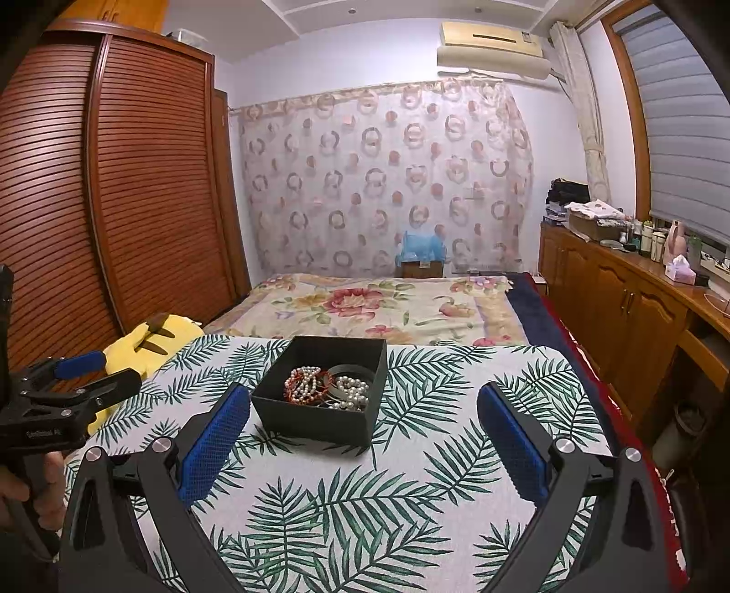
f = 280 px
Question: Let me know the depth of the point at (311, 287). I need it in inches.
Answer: Somewhere near 58.0 in.

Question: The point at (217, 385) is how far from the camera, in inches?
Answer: Looks like 14.8 in.

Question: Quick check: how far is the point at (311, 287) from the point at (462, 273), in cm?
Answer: It comes to 123.6 cm.

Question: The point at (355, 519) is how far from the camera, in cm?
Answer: Its depth is about 19.3 cm.

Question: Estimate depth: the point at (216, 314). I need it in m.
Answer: That's 1.266 m.

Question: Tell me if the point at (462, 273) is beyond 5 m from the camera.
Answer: No

